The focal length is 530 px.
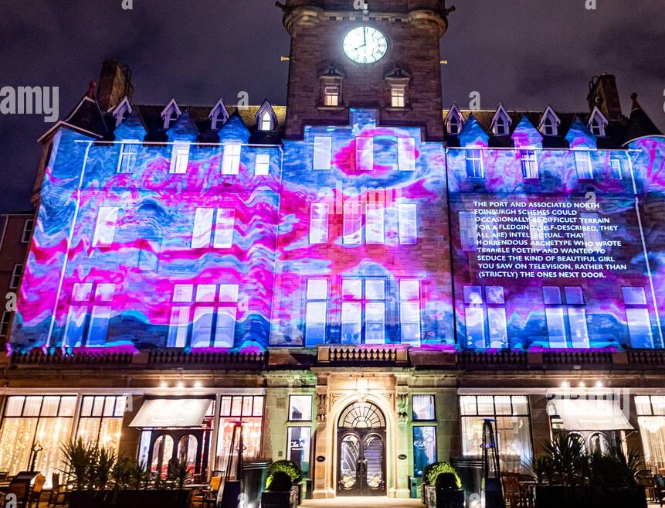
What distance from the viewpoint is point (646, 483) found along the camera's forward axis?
777 inches

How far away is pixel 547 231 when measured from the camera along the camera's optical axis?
1130 inches

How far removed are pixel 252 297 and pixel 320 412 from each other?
22.4 ft

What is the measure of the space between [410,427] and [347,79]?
2001 centimetres

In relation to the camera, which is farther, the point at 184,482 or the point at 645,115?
the point at 645,115

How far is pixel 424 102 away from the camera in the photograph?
31.0 m

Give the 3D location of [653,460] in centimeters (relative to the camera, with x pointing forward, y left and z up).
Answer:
(2443, -1494, -959)

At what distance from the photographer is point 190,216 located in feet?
96.5

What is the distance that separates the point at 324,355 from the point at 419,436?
5.74 metres

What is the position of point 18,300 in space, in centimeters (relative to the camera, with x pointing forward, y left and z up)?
(2847, 1608, -235)

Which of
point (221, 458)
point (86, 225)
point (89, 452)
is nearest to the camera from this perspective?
point (89, 452)

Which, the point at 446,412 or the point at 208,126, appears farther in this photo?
the point at 208,126

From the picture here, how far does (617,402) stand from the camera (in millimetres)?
25185

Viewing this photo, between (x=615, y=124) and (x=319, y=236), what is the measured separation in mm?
20792

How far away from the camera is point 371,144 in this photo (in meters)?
30.2

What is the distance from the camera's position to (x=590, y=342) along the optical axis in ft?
88.7

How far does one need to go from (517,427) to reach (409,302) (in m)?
7.73

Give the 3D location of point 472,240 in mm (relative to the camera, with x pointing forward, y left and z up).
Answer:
(28769, -7647, 775)

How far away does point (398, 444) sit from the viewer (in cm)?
2451

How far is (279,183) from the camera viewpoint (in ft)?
98.6

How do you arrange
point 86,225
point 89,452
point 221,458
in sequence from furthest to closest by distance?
point 86,225 → point 221,458 → point 89,452

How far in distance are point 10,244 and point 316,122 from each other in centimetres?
2119

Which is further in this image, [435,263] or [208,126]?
[208,126]
